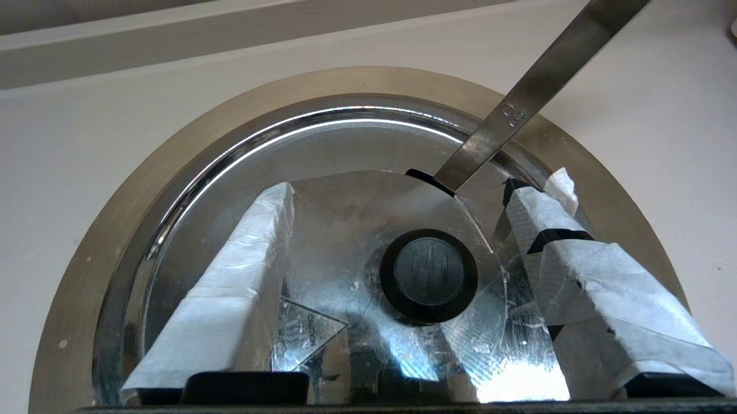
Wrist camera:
### How far away from the viewer does the surface at column 208, row 169 sit? Measure in centimeters.
20.7

### Can you tell how far the surface at column 153, row 316 is from the camera? Measure in centimeters.
17.8

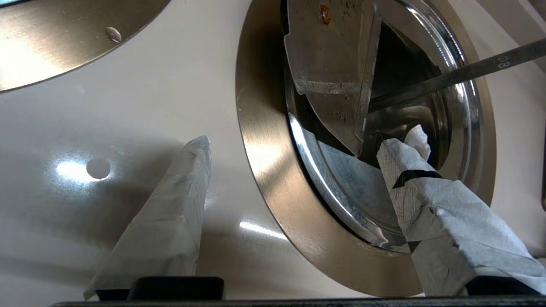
### How far away from the viewer does the surface at column 457, row 252 sit? Measure in centimeters.
7.0

### Can you tell how far the surface at column 405, row 200 is from the camera? Measure in centimeters.
9.7

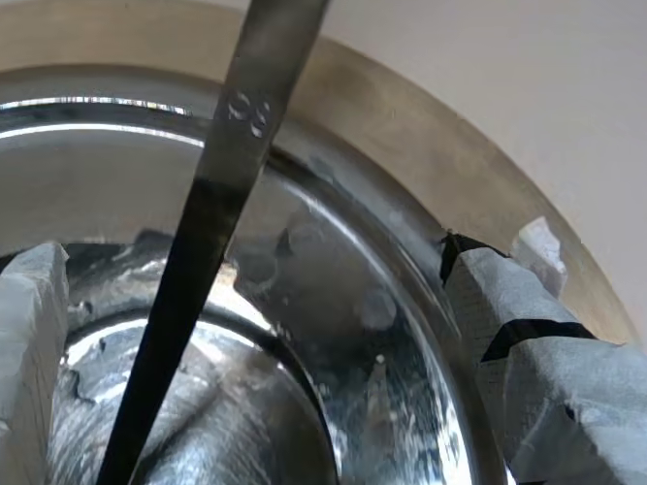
### How far away from the viewer does the surface at column 516, row 172 sit? Measure in centimeters.
18.2

### Can you tell how far the surface at column 2, row 197 is from the camera? Measure in centimeters.
16.4

